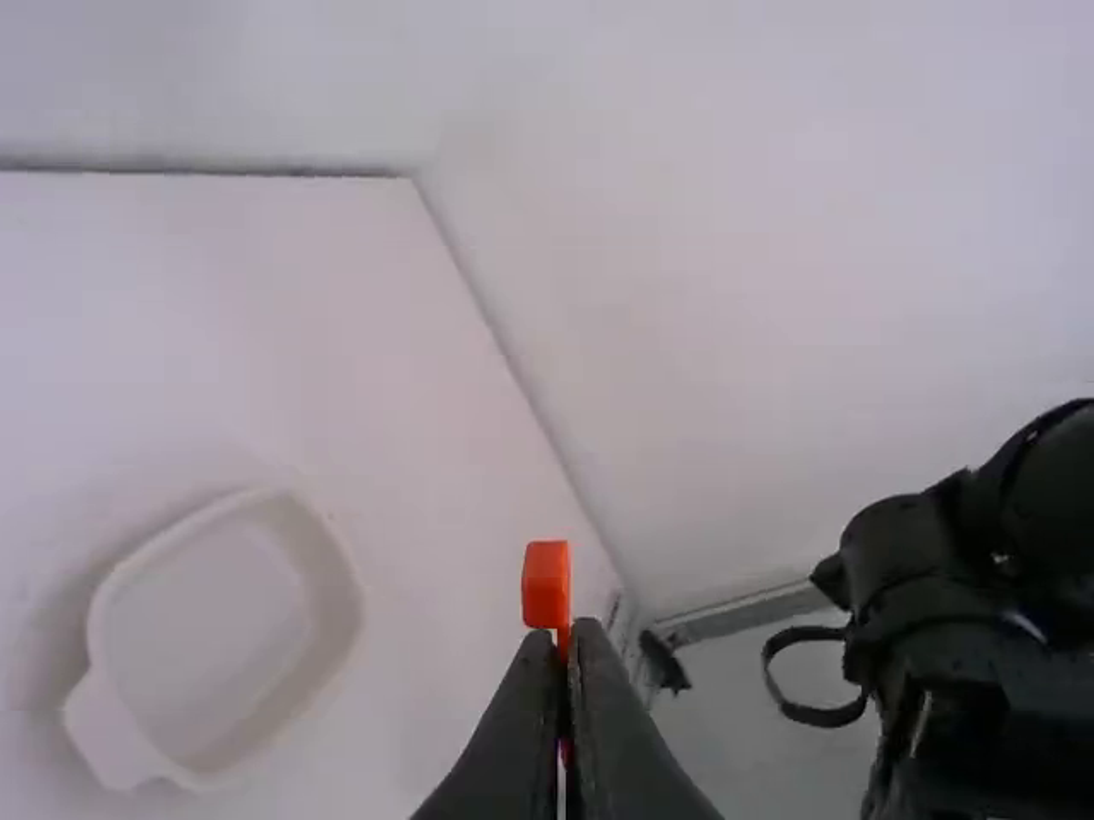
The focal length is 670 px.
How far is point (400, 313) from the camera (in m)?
0.79
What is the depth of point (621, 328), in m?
0.94
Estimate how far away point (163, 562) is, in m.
0.42
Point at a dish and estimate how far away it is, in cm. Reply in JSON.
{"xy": [214, 622], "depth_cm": 43.3}
